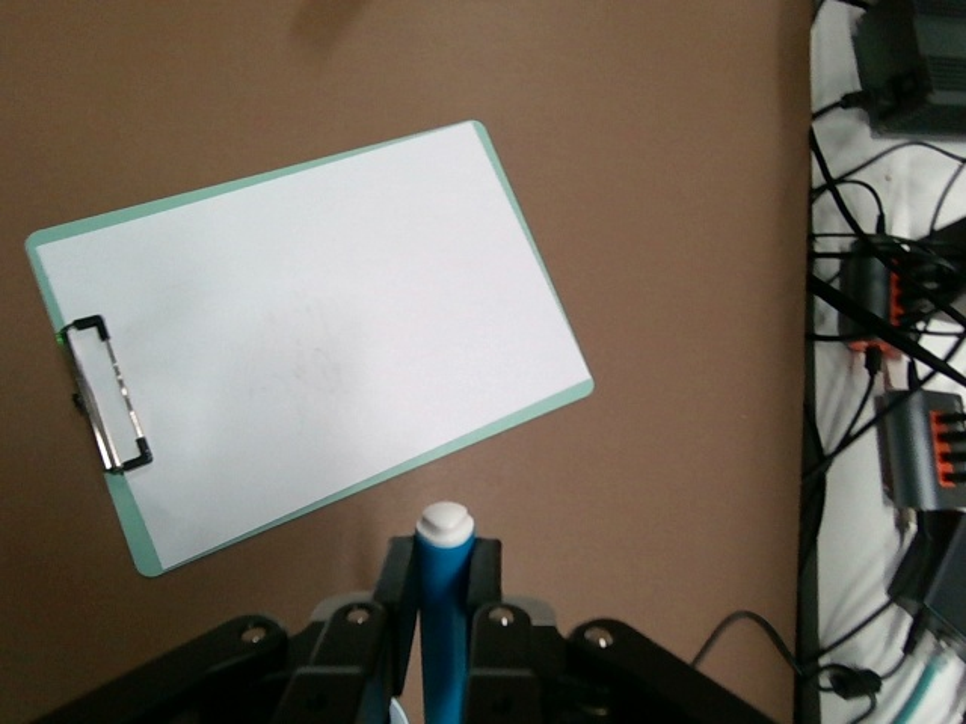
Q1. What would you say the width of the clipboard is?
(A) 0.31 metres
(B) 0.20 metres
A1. (A) 0.31 metres

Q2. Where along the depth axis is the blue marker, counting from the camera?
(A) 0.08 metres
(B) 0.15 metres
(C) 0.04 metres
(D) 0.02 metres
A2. (B) 0.15 metres

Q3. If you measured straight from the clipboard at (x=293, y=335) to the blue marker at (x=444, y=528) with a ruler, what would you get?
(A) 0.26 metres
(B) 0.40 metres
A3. (A) 0.26 metres

